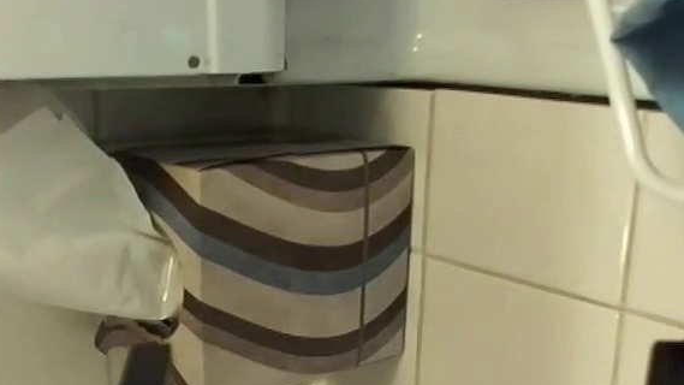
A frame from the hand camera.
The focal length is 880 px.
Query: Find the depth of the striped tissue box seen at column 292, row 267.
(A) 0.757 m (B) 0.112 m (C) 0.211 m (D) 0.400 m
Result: (D) 0.400 m
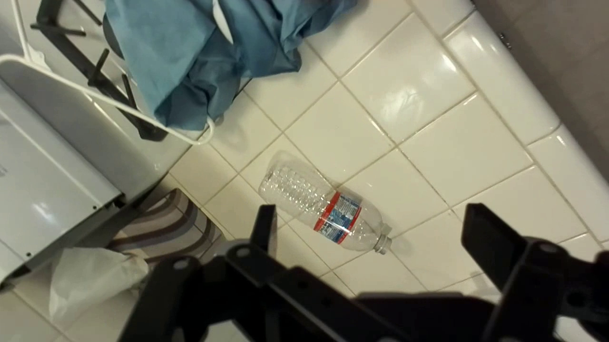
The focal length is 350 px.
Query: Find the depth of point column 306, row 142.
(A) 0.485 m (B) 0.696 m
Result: (A) 0.485 m
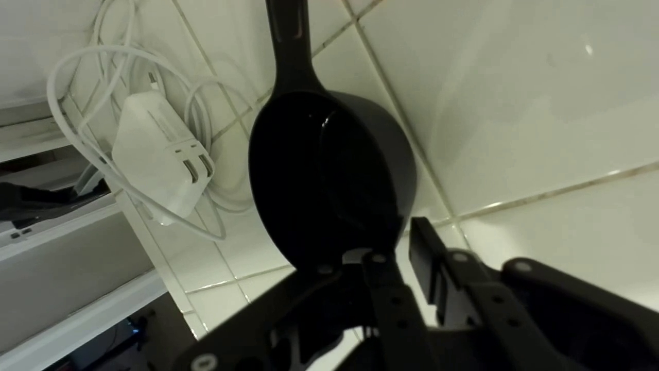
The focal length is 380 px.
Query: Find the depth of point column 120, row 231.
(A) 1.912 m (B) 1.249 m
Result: (B) 1.249 m
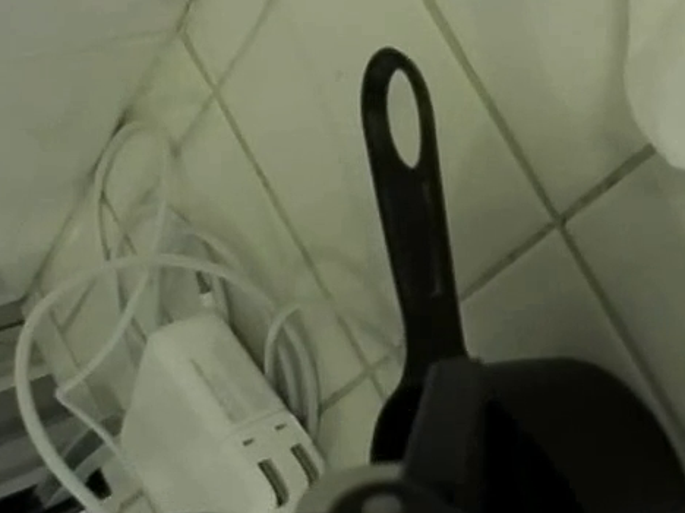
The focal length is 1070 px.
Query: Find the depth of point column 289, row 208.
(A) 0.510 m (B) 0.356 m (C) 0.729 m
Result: (B) 0.356 m
